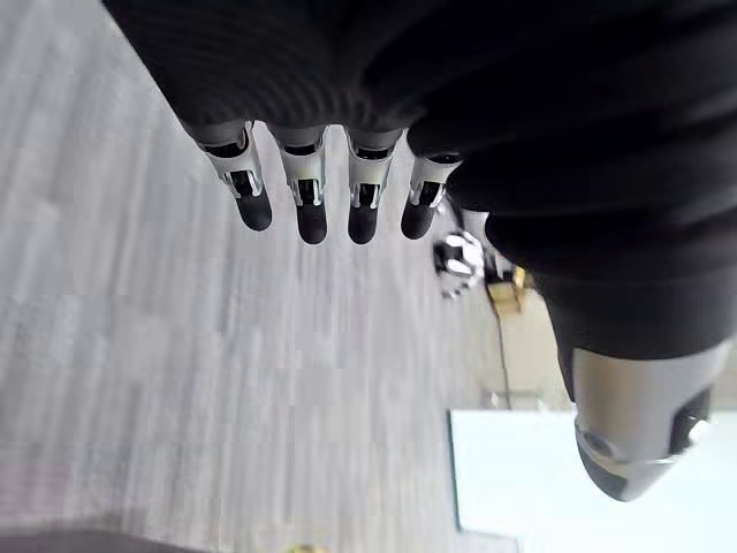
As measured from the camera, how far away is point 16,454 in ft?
1.544

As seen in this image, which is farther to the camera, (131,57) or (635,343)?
(131,57)

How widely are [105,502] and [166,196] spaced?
55.5 cm

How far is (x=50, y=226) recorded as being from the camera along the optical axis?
0.536 meters

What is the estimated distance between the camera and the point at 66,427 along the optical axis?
52.6cm

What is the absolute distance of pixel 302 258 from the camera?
1109 mm

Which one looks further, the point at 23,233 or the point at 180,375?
the point at 180,375

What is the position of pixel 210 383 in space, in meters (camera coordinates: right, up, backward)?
(-0.361, -0.206, -0.757)

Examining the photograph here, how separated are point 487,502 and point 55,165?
2.522 m

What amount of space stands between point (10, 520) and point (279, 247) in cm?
73.5

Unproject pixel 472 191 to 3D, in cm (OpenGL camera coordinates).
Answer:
(2.5, 2.5, -9.0)

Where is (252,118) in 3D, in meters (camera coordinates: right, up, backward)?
(-0.035, 0.048, -0.098)

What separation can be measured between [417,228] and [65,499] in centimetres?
66.7

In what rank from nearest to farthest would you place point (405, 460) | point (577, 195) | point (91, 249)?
point (577, 195) → point (91, 249) → point (405, 460)

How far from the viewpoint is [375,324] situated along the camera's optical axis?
1.533 metres

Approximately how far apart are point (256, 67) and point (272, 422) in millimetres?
950

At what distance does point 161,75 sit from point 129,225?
69.6 cm

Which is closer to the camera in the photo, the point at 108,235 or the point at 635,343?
the point at 635,343

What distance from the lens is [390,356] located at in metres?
1.634

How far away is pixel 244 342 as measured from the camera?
85.6 centimetres

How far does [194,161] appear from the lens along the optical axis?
2.579 feet

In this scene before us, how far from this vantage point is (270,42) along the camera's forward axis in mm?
72

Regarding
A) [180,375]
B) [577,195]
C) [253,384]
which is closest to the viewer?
[577,195]
